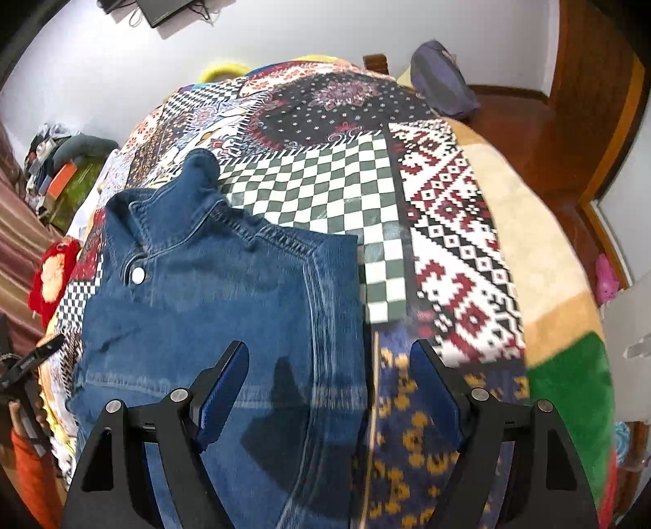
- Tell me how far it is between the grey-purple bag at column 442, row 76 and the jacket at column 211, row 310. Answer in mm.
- 1380 mm
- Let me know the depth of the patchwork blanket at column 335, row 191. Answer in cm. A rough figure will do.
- 22 cm
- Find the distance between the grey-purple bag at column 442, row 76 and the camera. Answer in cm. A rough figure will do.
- 90 cm
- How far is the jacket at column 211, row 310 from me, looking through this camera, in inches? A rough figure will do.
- 8 in
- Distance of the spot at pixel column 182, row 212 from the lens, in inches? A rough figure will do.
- 9 in
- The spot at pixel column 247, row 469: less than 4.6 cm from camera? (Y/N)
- N
